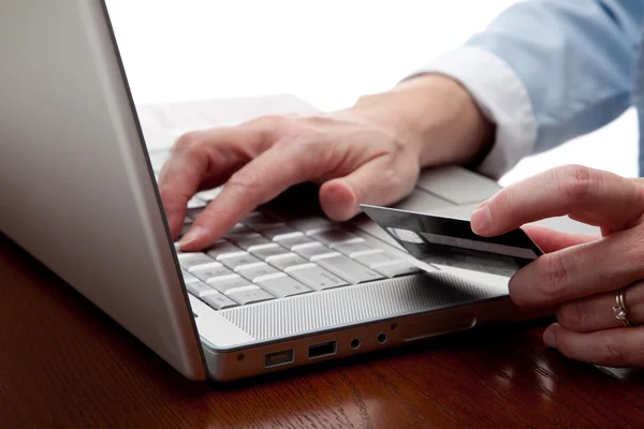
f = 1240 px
Q1. Length of the credit card at (455, 241) (longest side)? Roughly is fine.
A1. Looks like 8 cm.

Q2. Distance, the paper on table at (209, 116) to the keyboard key at (348, 269)? Roughly is fine.
A2. 30 cm

Q3. So how far away from us is the credit card at (455, 241) in this picture? Roughly is fine.
A3. It's 53 cm away.

